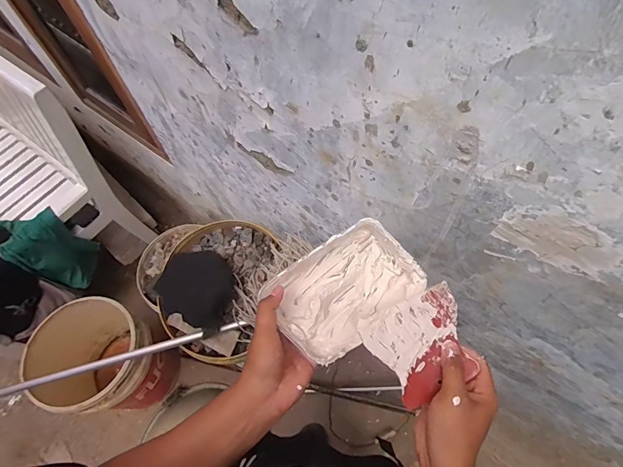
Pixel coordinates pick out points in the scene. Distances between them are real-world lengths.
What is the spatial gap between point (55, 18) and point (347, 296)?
2.213 meters

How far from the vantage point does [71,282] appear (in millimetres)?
1311

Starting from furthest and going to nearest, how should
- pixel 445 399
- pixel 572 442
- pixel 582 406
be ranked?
pixel 572 442 > pixel 582 406 > pixel 445 399

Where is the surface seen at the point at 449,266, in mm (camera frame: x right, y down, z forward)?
(220, 53, 588)

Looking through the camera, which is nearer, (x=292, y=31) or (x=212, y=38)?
(x=292, y=31)

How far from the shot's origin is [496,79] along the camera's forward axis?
12.39 inches

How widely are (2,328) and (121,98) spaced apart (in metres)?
0.848

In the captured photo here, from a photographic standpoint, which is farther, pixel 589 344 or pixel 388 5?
pixel 589 344

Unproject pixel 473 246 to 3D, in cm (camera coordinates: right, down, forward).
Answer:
(22.4, 1.8, 51.0)

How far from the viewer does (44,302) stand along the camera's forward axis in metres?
1.267

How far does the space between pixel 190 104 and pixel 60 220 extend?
0.763 metres

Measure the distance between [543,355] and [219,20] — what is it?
0.712 metres

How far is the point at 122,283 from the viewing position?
1673 mm

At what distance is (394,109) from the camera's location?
413mm

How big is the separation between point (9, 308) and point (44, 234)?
250 millimetres

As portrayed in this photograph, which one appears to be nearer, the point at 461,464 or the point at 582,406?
the point at 461,464

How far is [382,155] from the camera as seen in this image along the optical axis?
0.485m

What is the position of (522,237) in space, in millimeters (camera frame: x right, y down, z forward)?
(250, 5, 437)

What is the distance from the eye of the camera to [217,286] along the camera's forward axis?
76.5 cm

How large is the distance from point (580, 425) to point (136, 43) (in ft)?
3.771

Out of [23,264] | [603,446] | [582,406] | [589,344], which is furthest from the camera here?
[23,264]

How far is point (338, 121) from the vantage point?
492 millimetres

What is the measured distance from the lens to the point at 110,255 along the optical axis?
1.629 m
